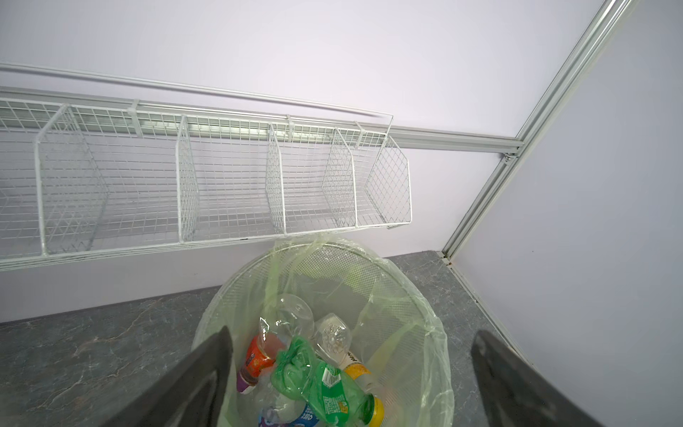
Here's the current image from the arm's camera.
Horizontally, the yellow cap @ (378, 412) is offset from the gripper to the right.
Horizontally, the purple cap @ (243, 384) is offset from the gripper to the left.
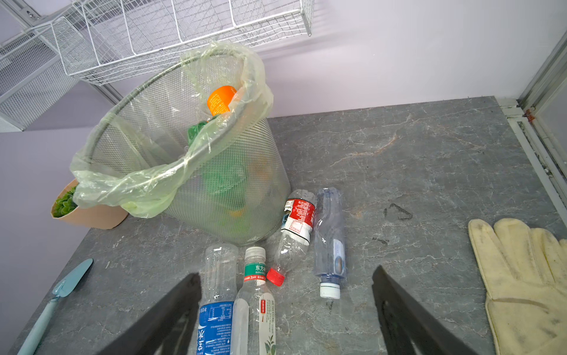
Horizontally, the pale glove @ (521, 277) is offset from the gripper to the right.
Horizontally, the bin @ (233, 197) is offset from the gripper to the left.
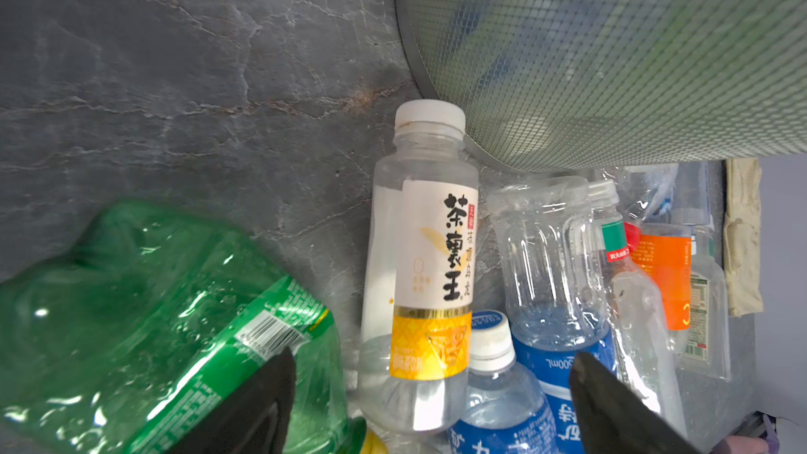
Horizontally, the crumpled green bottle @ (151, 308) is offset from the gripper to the left.
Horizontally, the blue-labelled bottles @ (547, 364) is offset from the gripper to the right.
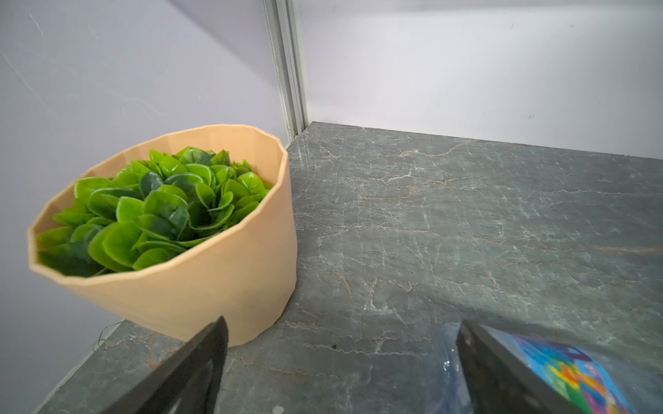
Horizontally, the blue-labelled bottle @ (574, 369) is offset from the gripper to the right.
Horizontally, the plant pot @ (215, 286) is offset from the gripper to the left.
